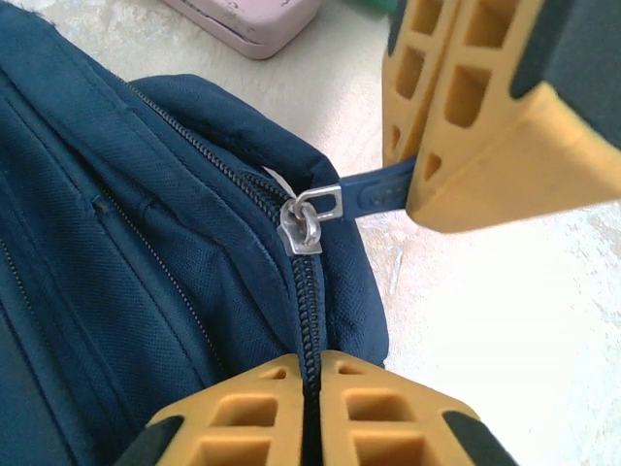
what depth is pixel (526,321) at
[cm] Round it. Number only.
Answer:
19
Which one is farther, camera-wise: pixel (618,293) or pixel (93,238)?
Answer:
pixel (618,293)
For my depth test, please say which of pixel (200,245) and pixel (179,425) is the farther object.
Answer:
pixel (200,245)
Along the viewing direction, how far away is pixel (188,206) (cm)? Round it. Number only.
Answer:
11
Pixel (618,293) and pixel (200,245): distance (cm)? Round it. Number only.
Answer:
22
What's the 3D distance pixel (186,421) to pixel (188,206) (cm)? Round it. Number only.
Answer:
6
